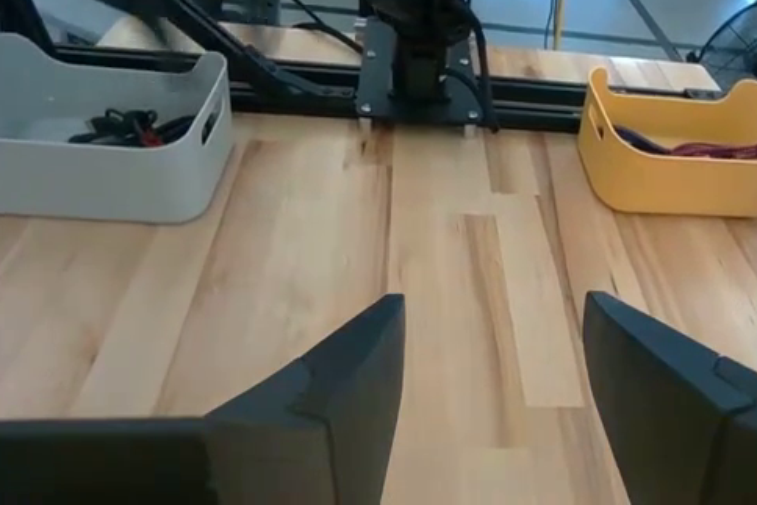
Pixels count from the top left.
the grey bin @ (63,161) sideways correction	27.5 centimetres to the left
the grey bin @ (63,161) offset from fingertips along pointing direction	23.9 centimetres
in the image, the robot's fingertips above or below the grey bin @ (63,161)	below
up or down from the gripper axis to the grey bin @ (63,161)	down
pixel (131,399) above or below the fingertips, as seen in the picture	below
